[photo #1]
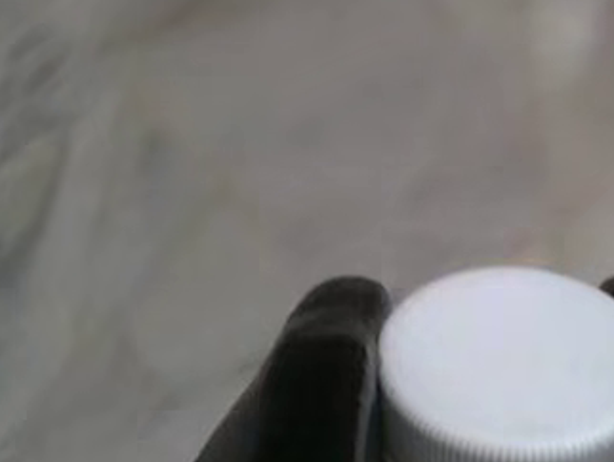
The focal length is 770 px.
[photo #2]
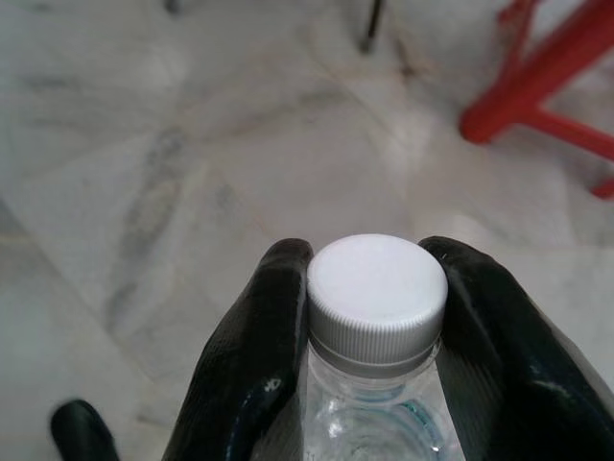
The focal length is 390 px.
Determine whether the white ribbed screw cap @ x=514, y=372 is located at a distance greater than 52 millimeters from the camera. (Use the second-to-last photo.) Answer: Yes.
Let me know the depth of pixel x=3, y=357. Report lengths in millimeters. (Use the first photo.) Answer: About 706 millimeters from the camera.
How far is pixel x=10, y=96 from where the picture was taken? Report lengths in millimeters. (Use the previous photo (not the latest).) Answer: I'd say 825 millimeters.
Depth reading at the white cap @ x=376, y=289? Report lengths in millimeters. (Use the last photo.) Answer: Around 75 millimeters.
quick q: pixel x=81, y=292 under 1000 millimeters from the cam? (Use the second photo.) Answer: Yes.
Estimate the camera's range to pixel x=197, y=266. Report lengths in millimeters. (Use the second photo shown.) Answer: Close to 698 millimeters.
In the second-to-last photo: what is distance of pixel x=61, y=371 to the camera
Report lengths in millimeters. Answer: I'd say 698 millimeters.
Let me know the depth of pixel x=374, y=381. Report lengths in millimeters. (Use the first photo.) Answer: Depth: 71 millimeters.
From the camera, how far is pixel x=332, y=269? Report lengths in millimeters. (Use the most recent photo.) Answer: Its depth is about 80 millimeters.
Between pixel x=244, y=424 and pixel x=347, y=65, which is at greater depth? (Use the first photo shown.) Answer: Pixel x=347, y=65 is further.
